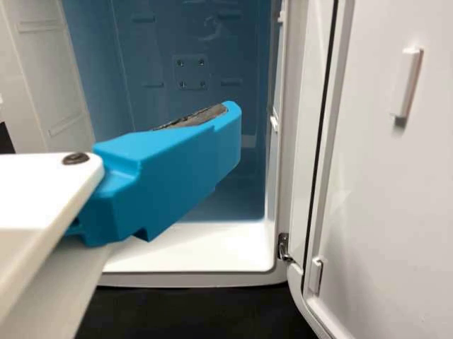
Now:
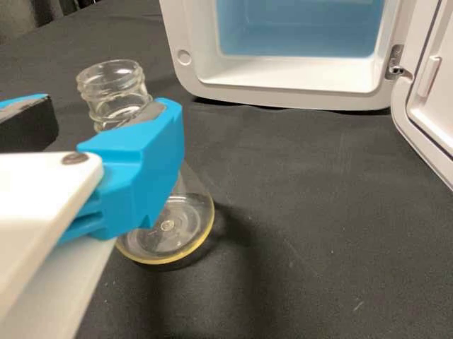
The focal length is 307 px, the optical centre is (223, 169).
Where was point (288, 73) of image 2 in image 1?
[186, 246]
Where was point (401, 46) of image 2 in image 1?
[286, 234]
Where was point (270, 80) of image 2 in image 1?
[167, 260]
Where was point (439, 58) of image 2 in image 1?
[320, 263]
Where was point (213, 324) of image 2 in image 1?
out of view
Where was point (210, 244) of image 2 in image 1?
out of view
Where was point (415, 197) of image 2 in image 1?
out of view
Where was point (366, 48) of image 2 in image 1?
[256, 208]
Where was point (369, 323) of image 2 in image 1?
out of view
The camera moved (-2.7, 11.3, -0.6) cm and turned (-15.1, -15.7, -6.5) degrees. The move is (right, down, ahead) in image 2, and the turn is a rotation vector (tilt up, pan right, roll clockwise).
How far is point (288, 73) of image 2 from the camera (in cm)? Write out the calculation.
Match in image 1: (186, 246)
Lens distortion: small
Without the rotation = (186, 246) rotated by (15.1, 15.7, 6.5) degrees = (267, 164)
Shift in y = 164 - 73 = 91 px
Pixels from centre = 164 - 169 = -5 px
Depth = (focal length * move down - pixels from centre * move ahead) / shift = (307 * 11.3 - (-5) * (-0.6)) / 91 = (3469.1 - 3) / 91 = 3466.1 / 91 = 38.1 cm
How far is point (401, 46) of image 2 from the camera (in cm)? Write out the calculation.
Match in image 1: (286, 234)
Lens distortion: small
Without the rotation = (286, 234) rotated by (15.1, 15.7, 6.5) degrees = (375, 166)
Shift in y = 166 - 46 = 120 px
Pixels from centre = 166 - 169 = -3 px
Depth = (focal length * move down - pixels from centre * move ahead) / shift = (307 * 11.3 - (-3) * (-0.6)) / 120 = (3469.1 - 1.8) / 120 = 3467.3 / 120 = 28.9 cm
